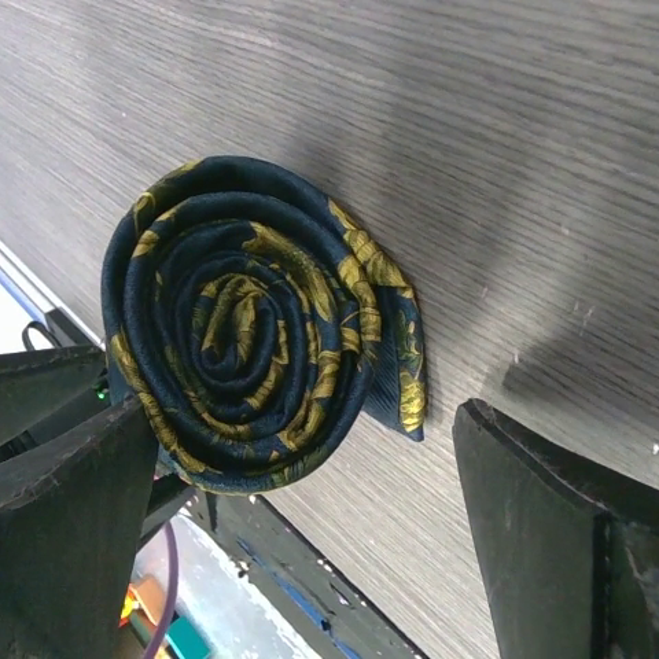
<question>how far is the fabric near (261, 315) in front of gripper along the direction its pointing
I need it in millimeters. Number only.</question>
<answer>25</answer>
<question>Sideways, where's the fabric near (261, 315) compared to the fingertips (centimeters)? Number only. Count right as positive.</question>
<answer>-1.2</answer>
